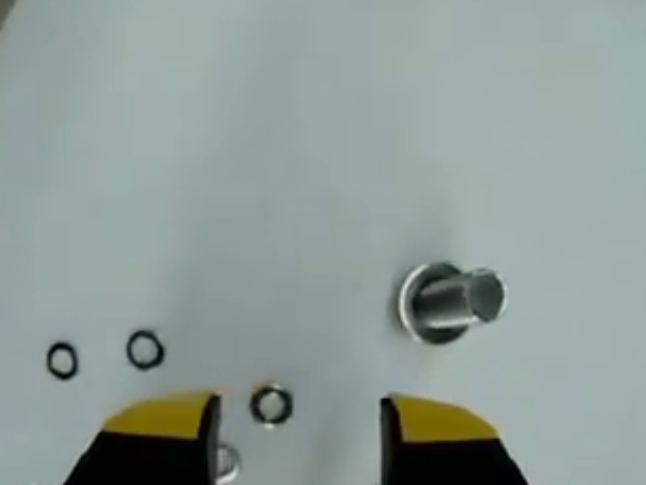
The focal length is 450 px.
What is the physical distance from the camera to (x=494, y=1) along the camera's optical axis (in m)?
0.25

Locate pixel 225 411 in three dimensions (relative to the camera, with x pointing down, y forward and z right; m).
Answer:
(0.075, 0.186, -0.041)

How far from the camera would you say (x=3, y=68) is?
0.21 meters

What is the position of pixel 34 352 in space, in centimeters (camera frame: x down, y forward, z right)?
(5.6, 18.0, -13.7)

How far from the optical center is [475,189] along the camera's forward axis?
0.22m

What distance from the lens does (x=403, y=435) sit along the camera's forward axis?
8.9cm

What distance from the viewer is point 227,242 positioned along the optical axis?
0.20m

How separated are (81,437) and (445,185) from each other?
0.21 m

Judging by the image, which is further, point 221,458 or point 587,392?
point 587,392

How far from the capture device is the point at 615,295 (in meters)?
0.21

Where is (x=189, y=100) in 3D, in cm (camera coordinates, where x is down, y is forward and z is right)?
(-7.2, 21.4, -6.7)

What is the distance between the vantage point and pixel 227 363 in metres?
0.19

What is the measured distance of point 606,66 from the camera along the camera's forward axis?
0.25 metres

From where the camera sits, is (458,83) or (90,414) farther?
(458,83)

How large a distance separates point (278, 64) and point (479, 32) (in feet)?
0.41

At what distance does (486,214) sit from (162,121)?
17.0 centimetres

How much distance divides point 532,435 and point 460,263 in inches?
3.83

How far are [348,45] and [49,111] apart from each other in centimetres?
17.0

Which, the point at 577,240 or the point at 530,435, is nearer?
the point at 530,435

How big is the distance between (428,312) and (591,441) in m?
0.14

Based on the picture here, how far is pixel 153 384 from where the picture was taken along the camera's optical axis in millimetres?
185
